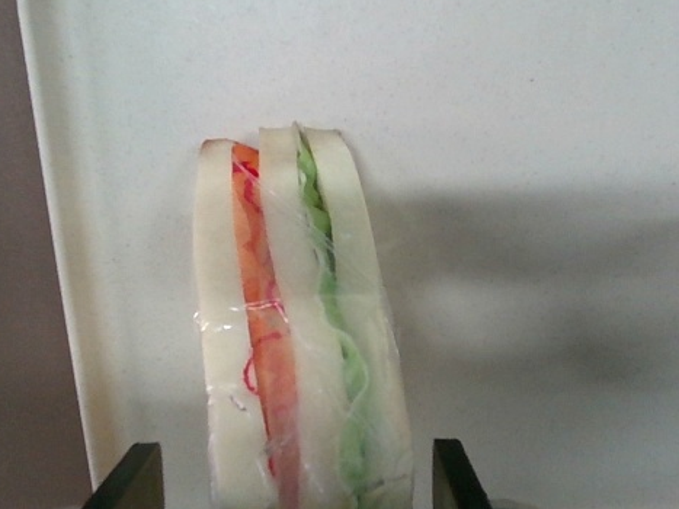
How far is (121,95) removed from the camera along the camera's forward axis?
18.3 cm

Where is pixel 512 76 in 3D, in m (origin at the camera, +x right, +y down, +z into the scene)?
(0.054, -0.055, 0.175)

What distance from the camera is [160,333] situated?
202mm

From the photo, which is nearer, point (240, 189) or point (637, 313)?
point (240, 189)

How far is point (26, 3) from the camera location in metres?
0.169

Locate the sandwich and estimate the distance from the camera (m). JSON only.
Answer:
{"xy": [303, 374], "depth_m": 0.133}

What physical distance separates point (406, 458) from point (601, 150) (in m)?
0.116

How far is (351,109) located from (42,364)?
0.149m

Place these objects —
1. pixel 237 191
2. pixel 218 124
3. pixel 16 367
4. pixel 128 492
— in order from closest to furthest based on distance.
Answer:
pixel 128 492, pixel 237 191, pixel 218 124, pixel 16 367

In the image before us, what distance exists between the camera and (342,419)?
129mm

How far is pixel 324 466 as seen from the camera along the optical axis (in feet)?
0.409

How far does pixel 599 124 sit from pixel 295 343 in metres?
0.118

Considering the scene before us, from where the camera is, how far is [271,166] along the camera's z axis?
0.166 m

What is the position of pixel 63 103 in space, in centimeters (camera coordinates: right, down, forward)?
(-9.0, -4.9, 18.1)

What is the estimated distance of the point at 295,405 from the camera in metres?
0.130

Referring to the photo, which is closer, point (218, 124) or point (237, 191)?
point (237, 191)

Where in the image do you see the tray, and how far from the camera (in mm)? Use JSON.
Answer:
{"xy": [563, 69], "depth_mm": 173}

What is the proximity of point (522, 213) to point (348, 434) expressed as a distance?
3.83 inches

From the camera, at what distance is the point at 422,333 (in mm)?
196
